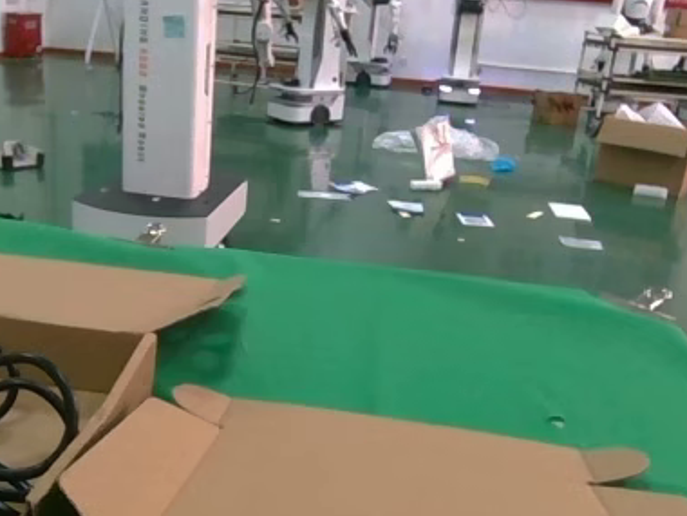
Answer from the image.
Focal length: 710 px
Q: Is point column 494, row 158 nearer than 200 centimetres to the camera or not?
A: no
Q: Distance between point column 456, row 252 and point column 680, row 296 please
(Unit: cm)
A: 90.7 centimetres
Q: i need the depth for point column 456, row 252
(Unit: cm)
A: 319.0 centimetres
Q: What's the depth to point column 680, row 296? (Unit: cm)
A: 298.7 centimetres
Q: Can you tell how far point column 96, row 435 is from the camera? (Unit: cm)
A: 37.3 centimetres
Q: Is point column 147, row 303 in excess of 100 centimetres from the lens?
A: no
